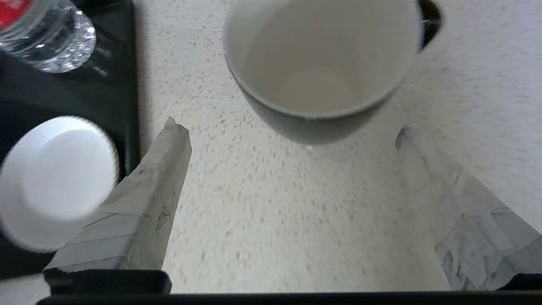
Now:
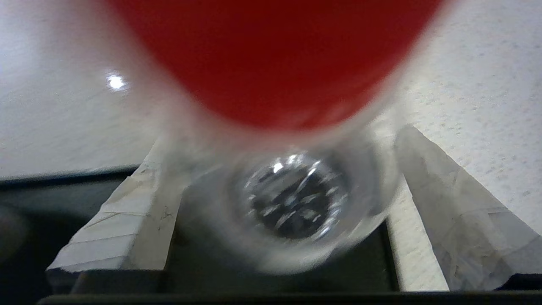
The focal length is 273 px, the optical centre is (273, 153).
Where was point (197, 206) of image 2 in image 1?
out of view
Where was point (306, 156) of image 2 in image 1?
out of view
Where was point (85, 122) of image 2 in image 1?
out of view
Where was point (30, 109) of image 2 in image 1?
out of view
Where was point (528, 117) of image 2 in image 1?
out of view
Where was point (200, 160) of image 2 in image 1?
out of view
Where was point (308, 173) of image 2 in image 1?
out of view
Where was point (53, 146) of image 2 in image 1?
out of view
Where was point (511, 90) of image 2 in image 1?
out of view
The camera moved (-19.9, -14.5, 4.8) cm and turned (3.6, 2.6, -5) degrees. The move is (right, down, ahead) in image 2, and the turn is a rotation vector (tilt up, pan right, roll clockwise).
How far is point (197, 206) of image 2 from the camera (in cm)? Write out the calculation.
Same point in image 1: out of view, so can't triangulate
Estimated depth: about 17.0 cm
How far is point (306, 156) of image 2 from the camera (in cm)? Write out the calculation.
Same point in image 1: out of view, so can't triangulate
Estimated depth: about 16.7 cm
